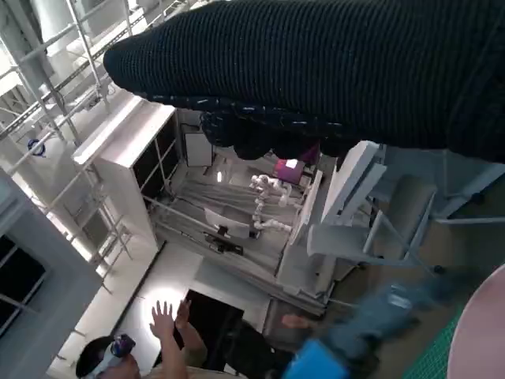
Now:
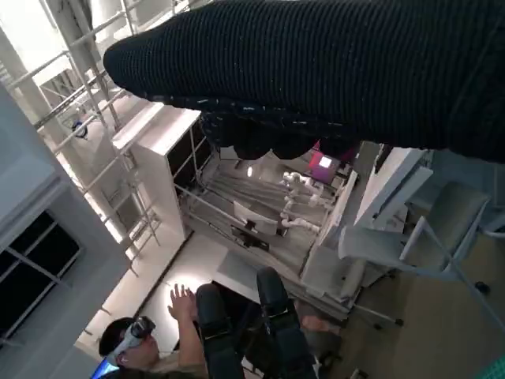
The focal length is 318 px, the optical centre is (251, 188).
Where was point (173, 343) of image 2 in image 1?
[153, 360]
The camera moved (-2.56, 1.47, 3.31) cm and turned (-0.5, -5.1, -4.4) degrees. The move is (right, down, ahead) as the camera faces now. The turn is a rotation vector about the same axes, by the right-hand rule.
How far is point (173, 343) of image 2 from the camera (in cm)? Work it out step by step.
In image 1: (153, 360)
Lens distortion: small
Without the rotation = (153, 360) rotated by (0.5, 5.1, 4.4) degrees = (171, 346)
Parallax in y = 346 - 343 = 3 px, too small to triangulate
Depth by eye ≈ 394.8 cm
